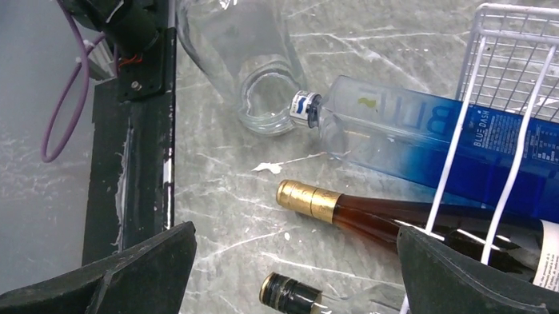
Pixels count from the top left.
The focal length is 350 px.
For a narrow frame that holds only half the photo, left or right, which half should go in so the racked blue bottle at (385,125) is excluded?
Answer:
Left.
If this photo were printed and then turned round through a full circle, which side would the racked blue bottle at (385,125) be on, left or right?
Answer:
Right.
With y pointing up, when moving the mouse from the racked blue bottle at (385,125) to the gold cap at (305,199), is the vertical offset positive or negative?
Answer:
Negative.
